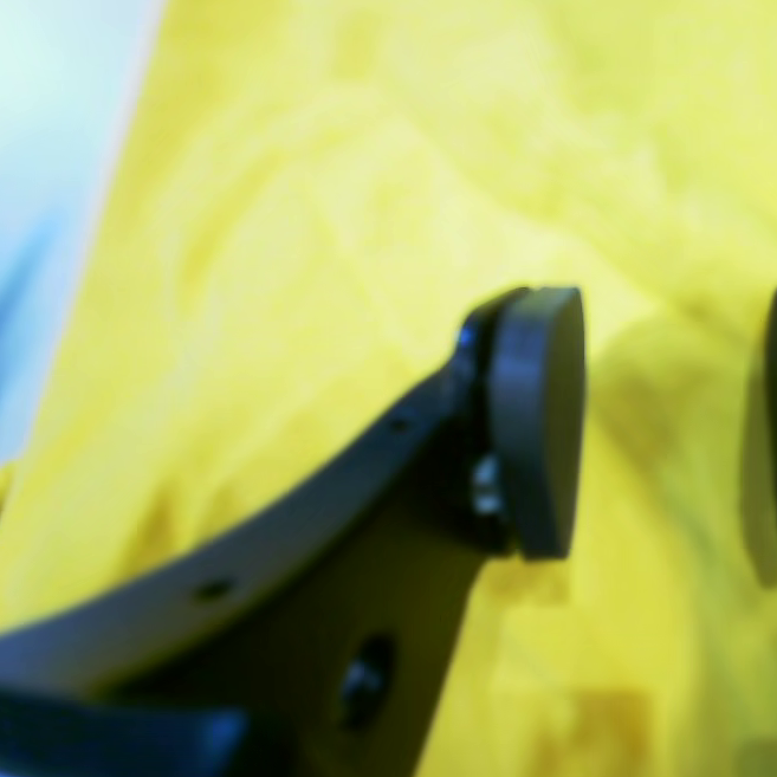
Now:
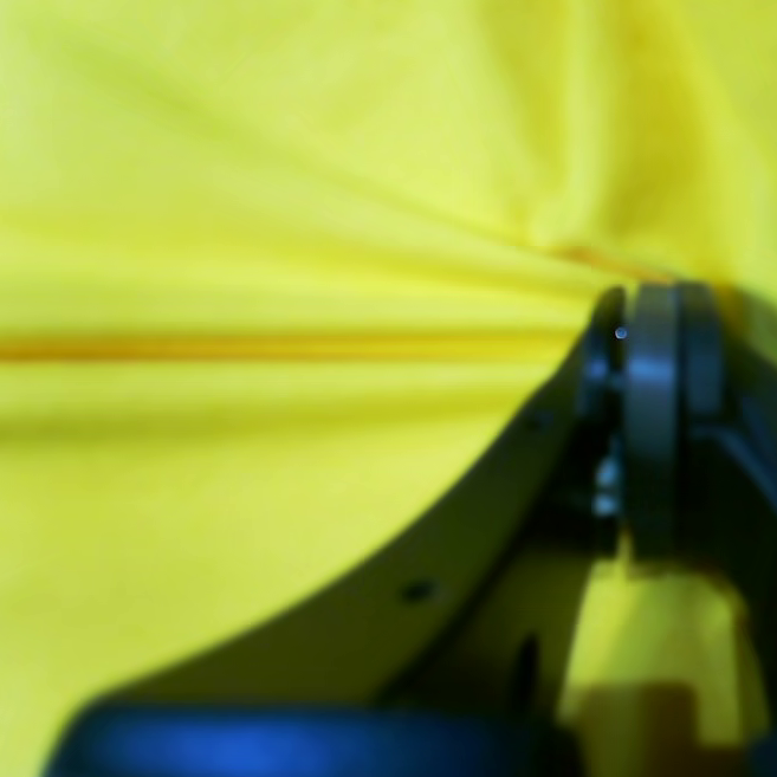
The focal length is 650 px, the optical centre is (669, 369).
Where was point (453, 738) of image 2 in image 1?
on the gripper
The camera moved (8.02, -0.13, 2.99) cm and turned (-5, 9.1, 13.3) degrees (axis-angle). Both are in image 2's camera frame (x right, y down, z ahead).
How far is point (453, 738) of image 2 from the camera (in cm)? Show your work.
Same point in image 1: it moves with the camera, so can't triangulate
Estimated depth ~ 3.8 cm
